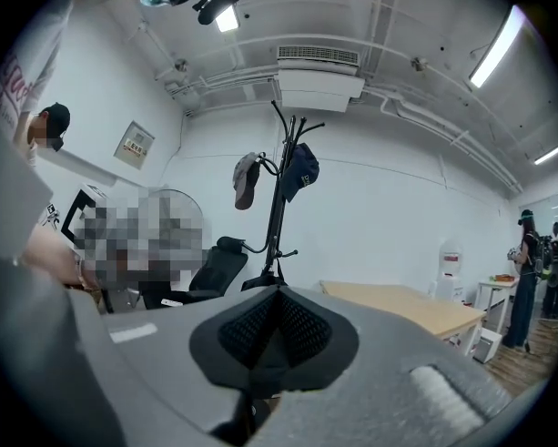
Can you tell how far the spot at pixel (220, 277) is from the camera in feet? 3.7
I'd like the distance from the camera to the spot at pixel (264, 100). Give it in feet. 5.3
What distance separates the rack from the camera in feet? 1.8
